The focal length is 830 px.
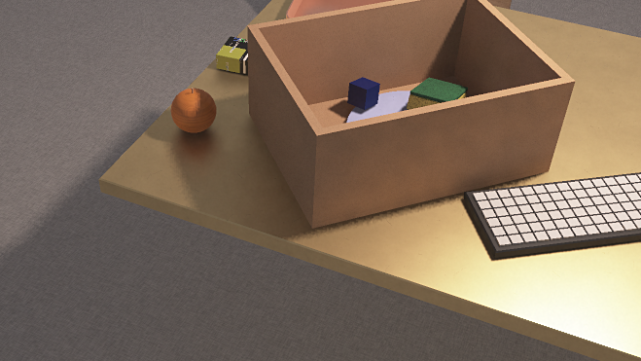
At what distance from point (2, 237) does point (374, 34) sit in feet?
4.139

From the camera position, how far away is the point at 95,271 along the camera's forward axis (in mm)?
2074

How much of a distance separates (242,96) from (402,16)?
0.306 metres

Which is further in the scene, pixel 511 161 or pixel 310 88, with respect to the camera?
pixel 310 88

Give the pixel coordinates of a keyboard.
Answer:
[575,214]

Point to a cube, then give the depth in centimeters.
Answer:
[363,92], 138.6 centimeters

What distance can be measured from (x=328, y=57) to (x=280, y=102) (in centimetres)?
20.2

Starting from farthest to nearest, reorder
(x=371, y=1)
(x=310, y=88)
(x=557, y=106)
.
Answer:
(x=371, y=1)
(x=310, y=88)
(x=557, y=106)

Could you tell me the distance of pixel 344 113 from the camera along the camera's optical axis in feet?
4.673

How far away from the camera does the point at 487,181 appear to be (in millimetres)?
1291

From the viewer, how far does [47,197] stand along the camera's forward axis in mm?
2280

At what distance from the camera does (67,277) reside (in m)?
2.055

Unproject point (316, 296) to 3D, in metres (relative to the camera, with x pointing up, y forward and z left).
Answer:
(-0.286, 2.047, 0.010)

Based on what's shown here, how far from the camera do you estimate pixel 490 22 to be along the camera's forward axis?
1.374 metres

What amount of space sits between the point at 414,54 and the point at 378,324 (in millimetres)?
775

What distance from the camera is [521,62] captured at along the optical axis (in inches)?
51.73

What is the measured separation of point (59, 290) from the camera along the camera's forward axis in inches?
79.60

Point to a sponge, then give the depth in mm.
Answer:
[435,93], 1352 mm

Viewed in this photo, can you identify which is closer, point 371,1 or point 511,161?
point 511,161

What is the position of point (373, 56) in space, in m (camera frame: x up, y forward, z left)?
(0.210, 1.426, -0.089)
